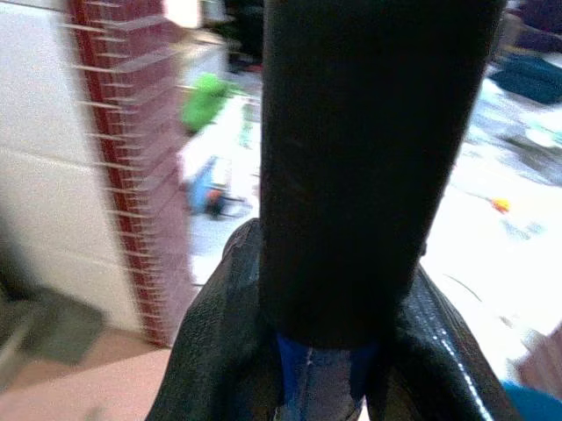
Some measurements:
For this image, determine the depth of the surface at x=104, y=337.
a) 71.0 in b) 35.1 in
b)
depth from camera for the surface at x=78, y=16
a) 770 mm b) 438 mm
b)
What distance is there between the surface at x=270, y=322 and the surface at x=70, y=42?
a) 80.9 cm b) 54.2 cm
b)
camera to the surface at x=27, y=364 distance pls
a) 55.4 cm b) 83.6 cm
b)
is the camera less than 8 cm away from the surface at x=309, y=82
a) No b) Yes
b)
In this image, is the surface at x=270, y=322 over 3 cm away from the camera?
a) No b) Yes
b)
